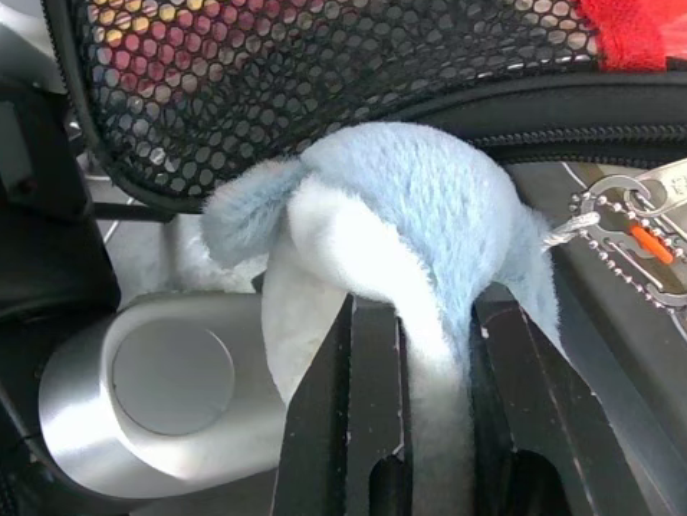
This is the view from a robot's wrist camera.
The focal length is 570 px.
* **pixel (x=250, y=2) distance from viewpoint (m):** 0.131
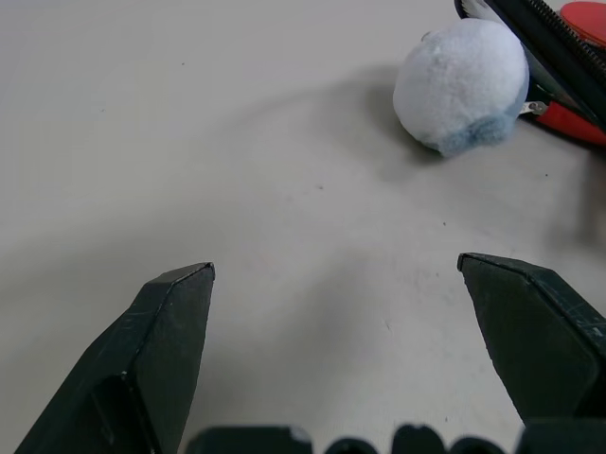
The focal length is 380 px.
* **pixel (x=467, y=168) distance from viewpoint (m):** 0.207
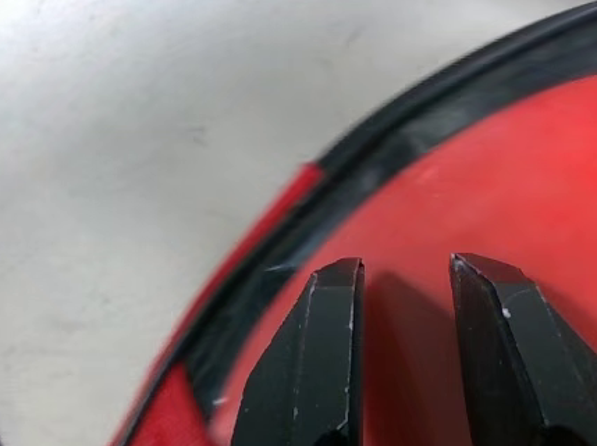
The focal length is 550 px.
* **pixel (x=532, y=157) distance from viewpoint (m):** 0.112
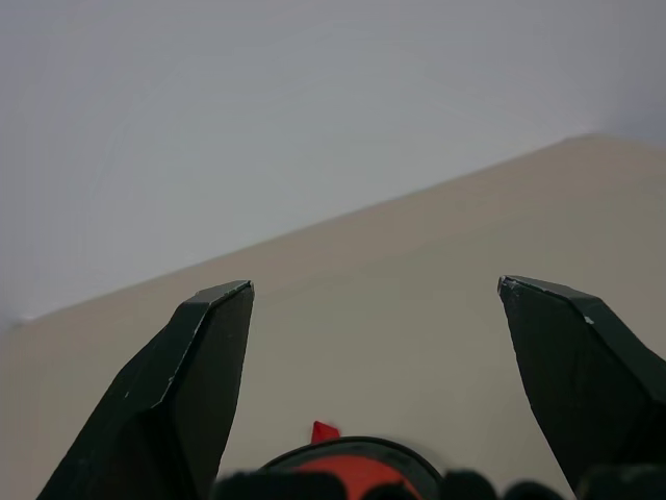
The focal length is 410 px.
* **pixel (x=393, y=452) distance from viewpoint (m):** 0.225
